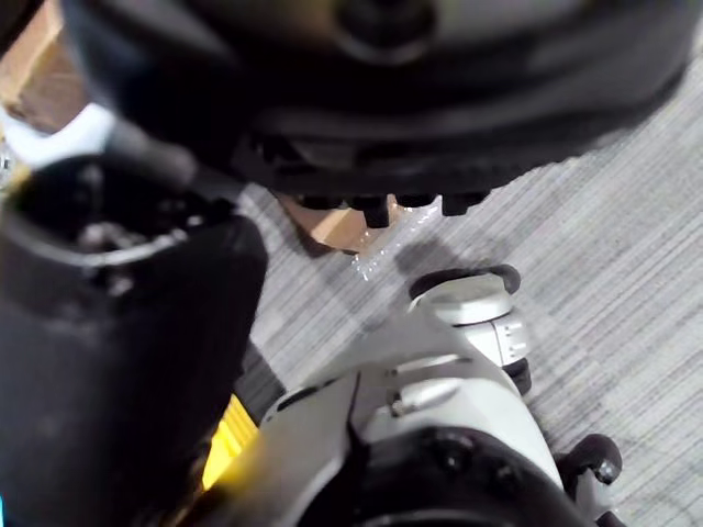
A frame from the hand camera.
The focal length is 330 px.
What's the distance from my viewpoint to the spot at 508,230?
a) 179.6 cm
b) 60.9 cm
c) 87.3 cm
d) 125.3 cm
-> b)
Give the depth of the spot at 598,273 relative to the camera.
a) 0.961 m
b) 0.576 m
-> b)
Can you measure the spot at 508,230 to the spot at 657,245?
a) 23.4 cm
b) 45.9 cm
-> a)
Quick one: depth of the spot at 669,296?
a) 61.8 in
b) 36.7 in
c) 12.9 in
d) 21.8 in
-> d)
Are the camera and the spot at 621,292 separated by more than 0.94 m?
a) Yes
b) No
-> b)
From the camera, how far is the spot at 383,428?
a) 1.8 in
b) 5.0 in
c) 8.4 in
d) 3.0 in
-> d)
